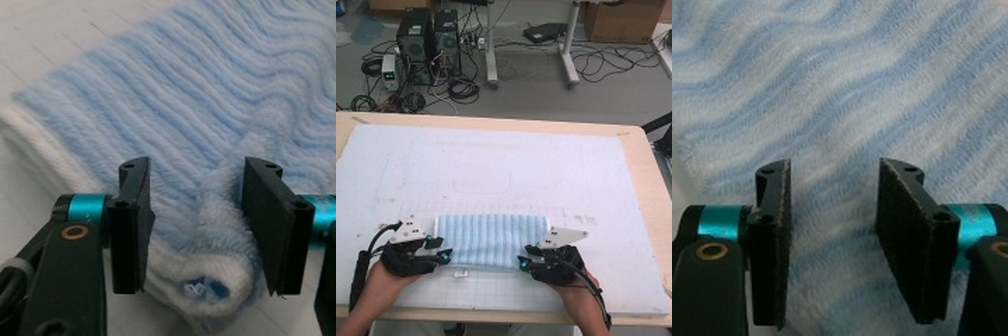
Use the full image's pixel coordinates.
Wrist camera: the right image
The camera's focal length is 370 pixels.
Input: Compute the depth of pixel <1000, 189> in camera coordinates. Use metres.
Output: about 0.121 m
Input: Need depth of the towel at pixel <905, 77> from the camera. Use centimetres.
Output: about 15.7 cm
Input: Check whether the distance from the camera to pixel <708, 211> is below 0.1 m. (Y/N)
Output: Y
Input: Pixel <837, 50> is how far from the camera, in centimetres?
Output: about 16.1 cm
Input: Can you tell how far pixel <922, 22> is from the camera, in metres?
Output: about 0.167 m
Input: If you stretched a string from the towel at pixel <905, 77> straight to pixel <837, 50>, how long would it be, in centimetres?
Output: about 3.1 cm
